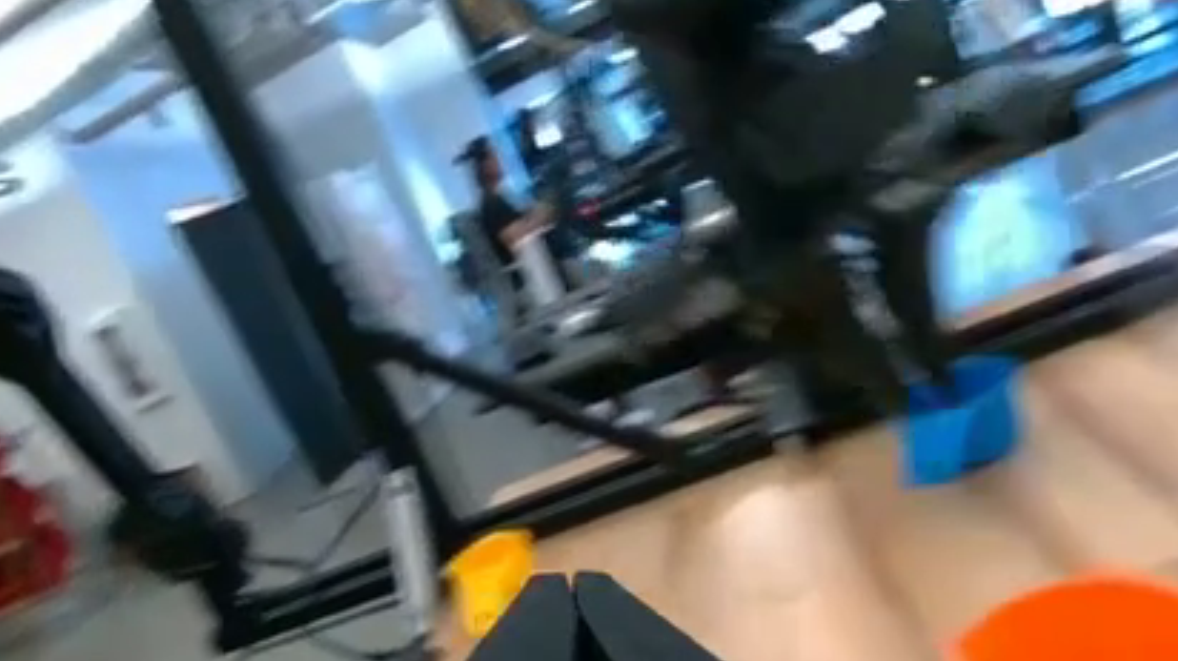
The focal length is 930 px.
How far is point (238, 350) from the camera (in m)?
5.386
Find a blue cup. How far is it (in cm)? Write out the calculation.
Position in the image: (959, 427)
Endpoints: (904, 422), (1016, 422)
Apparent span = 1016 - 904 = 112 px
Actual span ≈ 7.1 cm
Distance = focal length × actual span / apparent span = 930 × 7.1 / 112 = 59.0 cm
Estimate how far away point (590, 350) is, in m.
1.133
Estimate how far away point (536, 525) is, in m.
0.830
